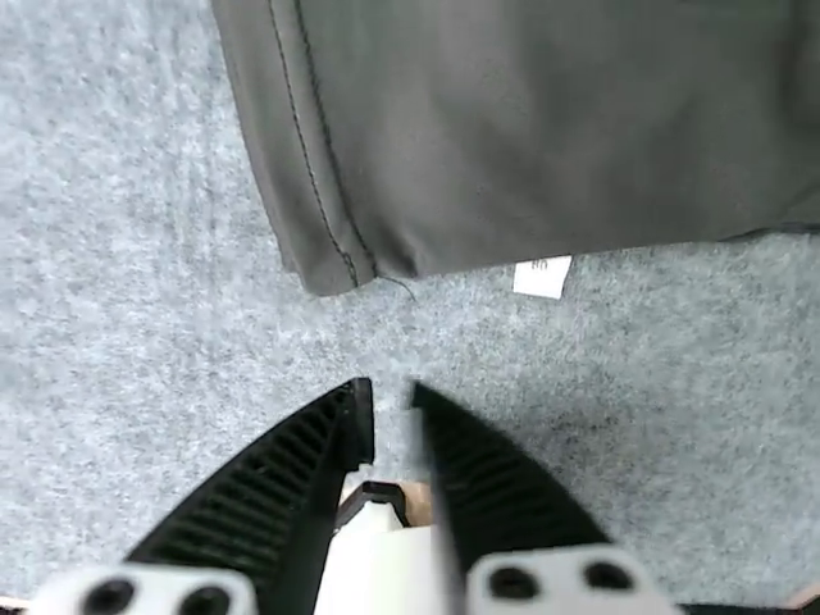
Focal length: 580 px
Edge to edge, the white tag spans 0.6 in.
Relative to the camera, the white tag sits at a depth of 7.2 in.
